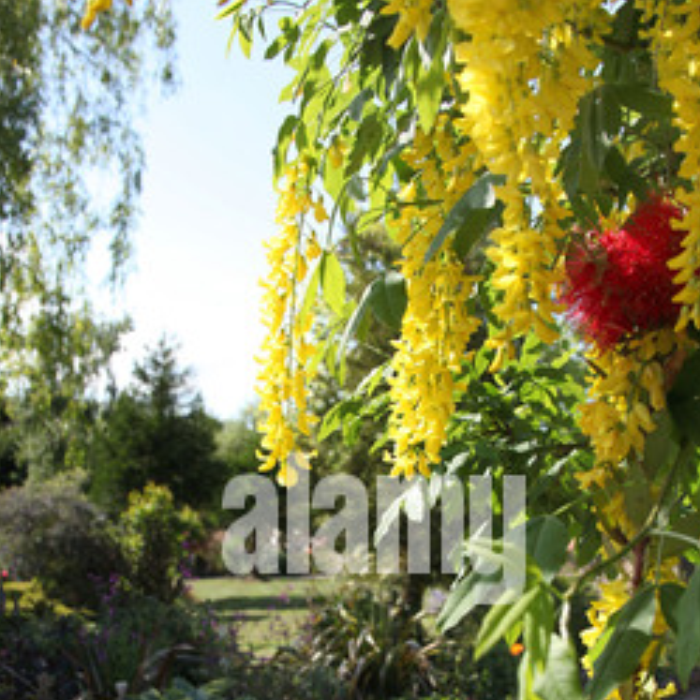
Physically, the hanging yellow flower cluster at column 431, row 302 is about 24.0 cm in length.
Measured from the camera, the hanging yellow flower cluster at column 431, row 302 is 100.9 cm away.
